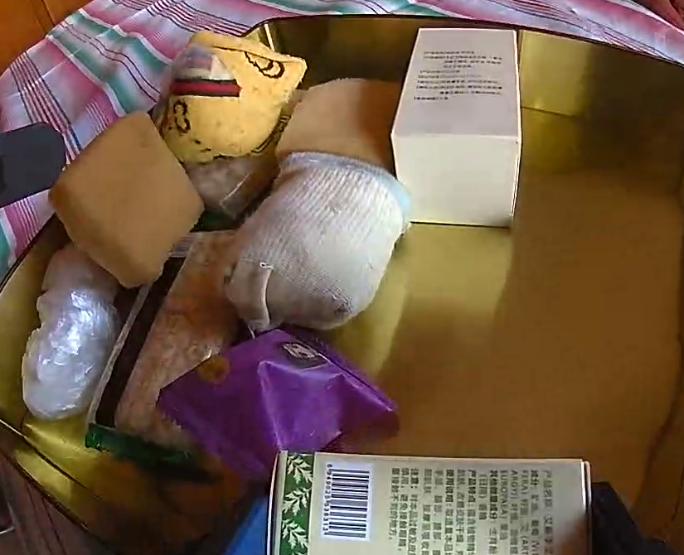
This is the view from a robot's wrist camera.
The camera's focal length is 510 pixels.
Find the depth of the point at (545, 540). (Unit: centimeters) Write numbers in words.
Nine centimetres

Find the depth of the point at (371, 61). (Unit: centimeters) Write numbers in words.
Thirty centimetres

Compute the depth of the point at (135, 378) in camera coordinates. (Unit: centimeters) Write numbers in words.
Eighteen centimetres

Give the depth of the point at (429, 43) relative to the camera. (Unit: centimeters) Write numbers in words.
Twenty-three centimetres

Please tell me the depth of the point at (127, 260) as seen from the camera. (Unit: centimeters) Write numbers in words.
Nineteen centimetres

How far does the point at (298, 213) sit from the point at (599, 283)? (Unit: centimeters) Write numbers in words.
Thirteen centimetres

